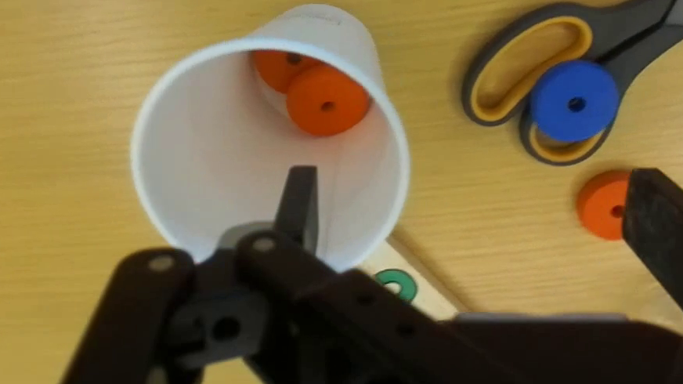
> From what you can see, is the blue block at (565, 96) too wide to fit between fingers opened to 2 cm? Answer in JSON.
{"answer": true}
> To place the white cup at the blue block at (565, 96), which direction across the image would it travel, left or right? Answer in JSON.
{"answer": "right"}
